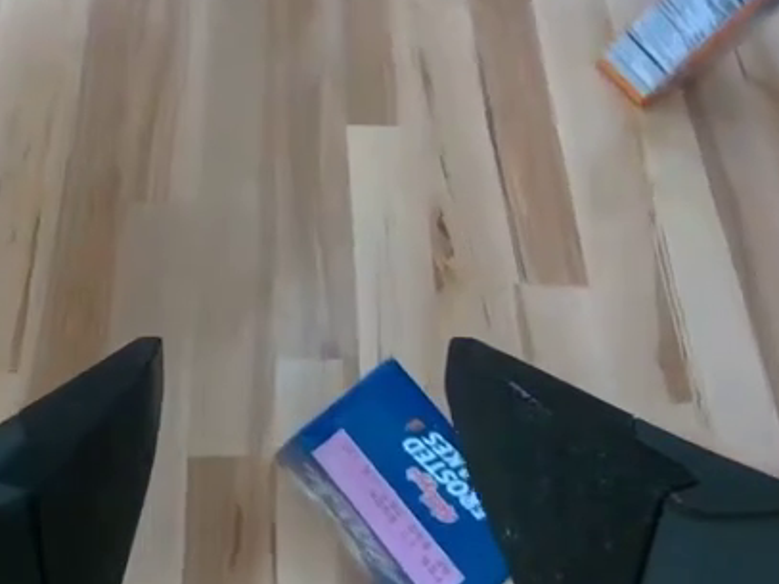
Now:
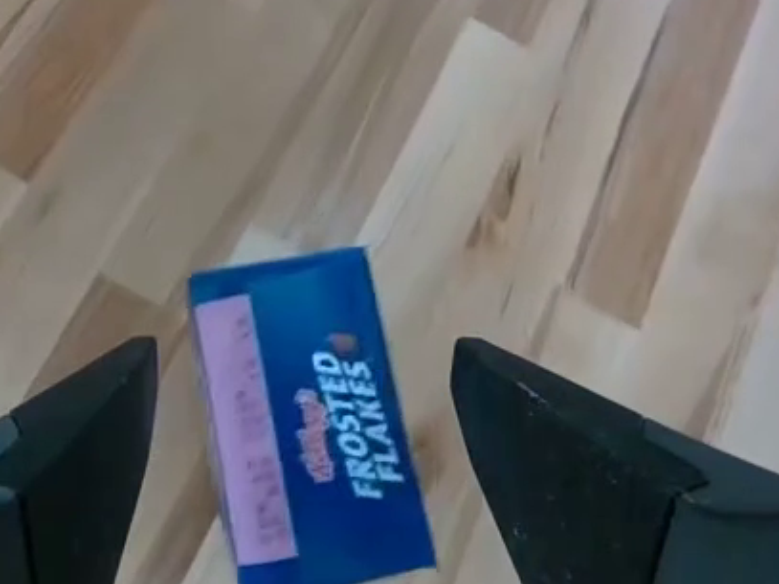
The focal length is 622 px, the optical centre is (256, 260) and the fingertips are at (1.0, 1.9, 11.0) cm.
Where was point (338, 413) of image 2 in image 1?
[437, 473]
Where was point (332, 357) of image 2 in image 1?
[414, 439]
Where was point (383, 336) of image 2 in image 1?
[435, 406]
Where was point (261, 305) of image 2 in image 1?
[352, 430]
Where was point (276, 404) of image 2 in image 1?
[397, 488]
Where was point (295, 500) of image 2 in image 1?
[443, 544]
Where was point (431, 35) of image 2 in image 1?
[328, 152]
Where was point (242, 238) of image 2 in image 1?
[276, 373]
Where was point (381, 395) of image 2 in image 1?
[455, 446]
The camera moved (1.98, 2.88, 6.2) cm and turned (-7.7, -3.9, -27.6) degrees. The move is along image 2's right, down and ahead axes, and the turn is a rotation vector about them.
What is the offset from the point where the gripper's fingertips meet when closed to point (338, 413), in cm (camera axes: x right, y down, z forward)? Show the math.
In image 1: (437, 473)
Lens distortion: small
Corrected for the turn = (437, 473) rotated by (7.7, 3.9, 27.6) degrees = (376, 456)
Parallax in y = 456 - 413 = 43 px
Pixels from centre = 456 - 260 = 196 px
Depth = (focal length * move down - pixels from centre * move ahead) / parallax = (622 * 2.88 - 196 * 6.2) / 43 = (1791.36 - 1215.2) / 43 = 576.16 / 43 = 13.4 cm
Right of the camera = (x - centre x) * depth / focal length = (338 - 256) * 13.4 / 622 = 1.8 cm
Down from the camera = (y - centre y) * depth / focal length = (413 - 260) * 13.4 / 622 = 3.3 cm
Offset = (right, down, depth) - fingertips = (1.8, 3.3, 13.4) - (1.0, 1.9, 11.0) = (0.8, 1.4, 2.4) cm
Would the fingertips close on that exact spot? no
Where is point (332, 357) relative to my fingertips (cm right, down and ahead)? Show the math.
In image 1: (414, 439)
Lens distortion: small
Corrected for the turn = (414, 439) rotated by (7.7, 3.9, 27.6) degrees = (372, 417)
Parallax in y = 417 - 357 = 60 px
Pixels from centre = 417 - 260 = 157 px
Depth = (focal length * move down - pixels from centre * move ahead) / parallax = (622 * 2.88 - 157 * 6.2) / 60 = (1791.36 - 973.4) / 60 = 817.96 / 60 = 13.6 cm
Right of the camera = (x - centre x) * depth / focal length = (332 - 256) * 13.6 / 622 = 1.7 cm
Down from the camera = (y - centre y) * depth / focal length = (357 - 260) * 13.6 / 622 = 2.1 cm
Offset = (right, down, depth) - fingertips = (1.7, 2.1, 13.6) - (1.0, 1.9, 11.0) = (0.7, 0.2, 2.6) cm
Would the fingertips close on that exact spot? no
